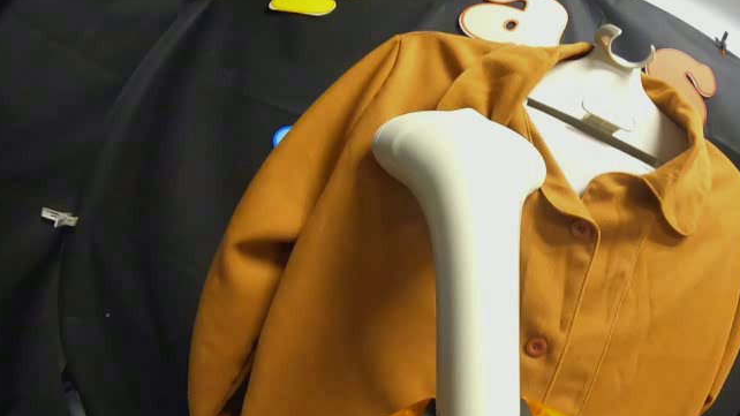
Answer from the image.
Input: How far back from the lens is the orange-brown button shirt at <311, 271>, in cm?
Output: 23.3 cm
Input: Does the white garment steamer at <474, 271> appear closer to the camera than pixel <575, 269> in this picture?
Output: yes
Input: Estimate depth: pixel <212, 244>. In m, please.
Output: 0.663 m
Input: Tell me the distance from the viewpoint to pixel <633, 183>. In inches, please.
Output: 8.5 in
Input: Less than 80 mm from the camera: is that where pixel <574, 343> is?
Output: no
